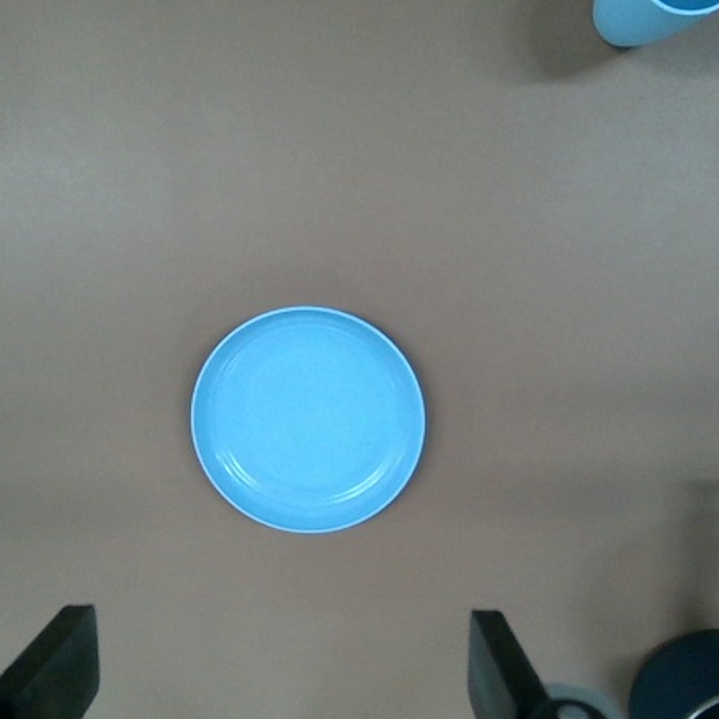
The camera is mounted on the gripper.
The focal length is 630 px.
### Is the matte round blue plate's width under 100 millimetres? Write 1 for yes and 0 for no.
0

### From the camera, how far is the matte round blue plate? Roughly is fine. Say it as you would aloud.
Five hundred fifty-six millimetres.

